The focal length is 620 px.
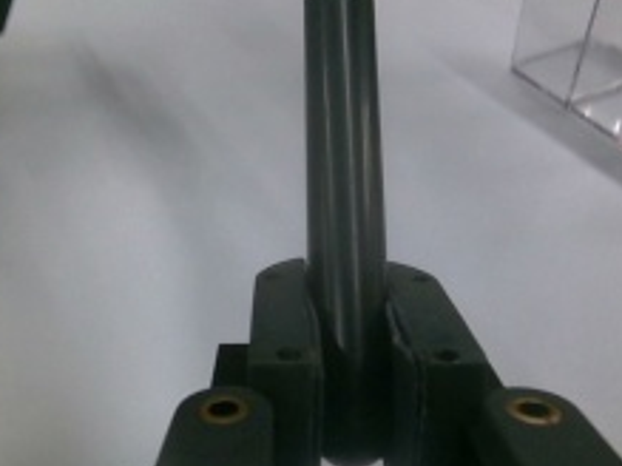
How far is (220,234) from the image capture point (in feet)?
0.756

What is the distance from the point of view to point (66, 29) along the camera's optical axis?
364mm

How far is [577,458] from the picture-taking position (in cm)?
6.1

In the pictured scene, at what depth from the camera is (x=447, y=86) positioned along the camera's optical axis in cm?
29.8

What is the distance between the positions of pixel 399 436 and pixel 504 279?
13.9 cm

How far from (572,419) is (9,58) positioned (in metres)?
0.359

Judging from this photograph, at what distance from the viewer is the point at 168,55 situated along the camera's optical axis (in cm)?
33.5

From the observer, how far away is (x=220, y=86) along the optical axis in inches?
12.12

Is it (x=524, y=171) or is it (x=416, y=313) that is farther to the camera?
(x=524, y=171)

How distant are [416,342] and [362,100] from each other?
0.035 meters

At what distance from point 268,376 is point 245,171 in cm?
19.0

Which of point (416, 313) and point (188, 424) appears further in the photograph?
point (416, 313)

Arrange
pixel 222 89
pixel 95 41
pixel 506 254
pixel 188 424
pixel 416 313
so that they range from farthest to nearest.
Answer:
pixel 95 41 > pixel 222 89 > pixel 506 254 > pixel 416 313 > pixel 188 424

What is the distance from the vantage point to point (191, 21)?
0.364 m

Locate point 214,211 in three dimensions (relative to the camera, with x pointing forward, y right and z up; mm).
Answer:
(240, -38, 8)

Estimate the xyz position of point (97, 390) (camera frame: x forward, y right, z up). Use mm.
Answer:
(182, -65, -48)

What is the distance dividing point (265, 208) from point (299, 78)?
0.320ft

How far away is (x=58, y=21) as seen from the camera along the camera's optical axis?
37.3cm

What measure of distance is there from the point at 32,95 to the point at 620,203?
0.900 feet

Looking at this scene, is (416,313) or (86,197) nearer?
(416,313)

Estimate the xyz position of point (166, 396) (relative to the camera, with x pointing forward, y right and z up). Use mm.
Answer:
(180, -43, -49)

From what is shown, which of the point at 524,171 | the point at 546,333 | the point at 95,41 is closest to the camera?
the point at 546,333

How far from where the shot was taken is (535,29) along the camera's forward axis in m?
0.282
